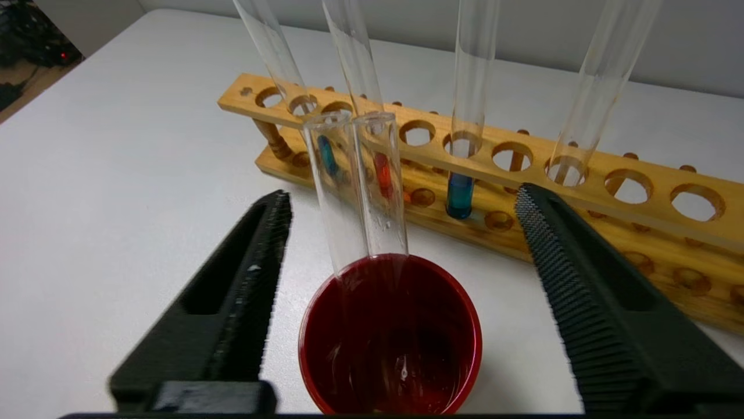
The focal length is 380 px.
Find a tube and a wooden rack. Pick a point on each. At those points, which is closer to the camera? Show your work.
Tube: at (593, 103), depth ≈ 15.6 cm
Wooden rack: at (686, 251), depth ≈ 24.0 cm
Depths: 15.6 < 24.0
Closer: tube
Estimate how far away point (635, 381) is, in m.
0.070
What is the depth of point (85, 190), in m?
0.378
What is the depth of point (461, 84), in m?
0.186
